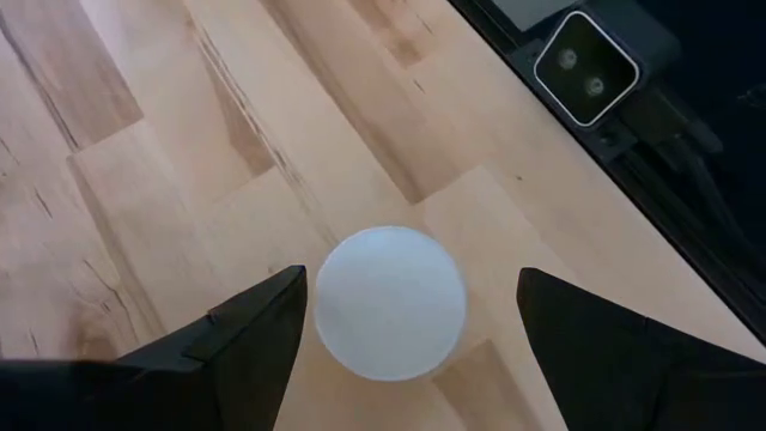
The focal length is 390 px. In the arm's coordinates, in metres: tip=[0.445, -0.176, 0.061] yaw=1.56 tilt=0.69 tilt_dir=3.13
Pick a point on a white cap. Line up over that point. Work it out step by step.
White cap: at (391, 303)
Going straight down, the gripper lands at: (420, 287)
Gap right in the image ≈ -0.008 m
Gap up in the image ≈ -0.005 m
Image right, in the arm's axes = (cos(yaw), sin(yaw)) = (cos(1.56), sin(1.56)) = (0.011, 1.000)
Image up, in the arm's axes = (-sin(yaw), cos(yaw)) = (-1.000, 0.011)
Move = gap right × image right + gap up × image up = -0.008 × (0.011, 1.000) + (-0.005) × (-1.000, 0.011) = (0.005, -0.008) m
Target = tip + move = (0.445, -0.176) + (0.005, -0.008) = (0.450, -0.184) m
Distance to move = √(0.005² + (-0.008)²) = 0.009 m
Already lined up (within 0.02 m)? 0.009 < 0.02, so yes
